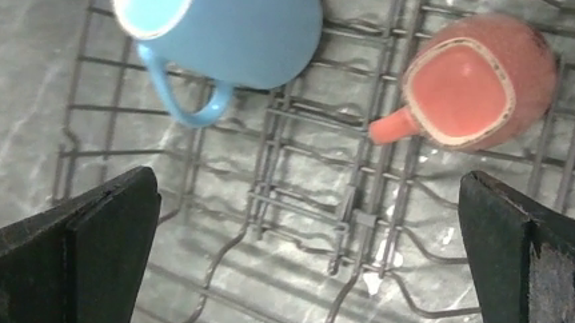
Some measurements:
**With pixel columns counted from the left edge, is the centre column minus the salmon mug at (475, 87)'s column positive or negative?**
negative

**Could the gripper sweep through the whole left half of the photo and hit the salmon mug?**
no

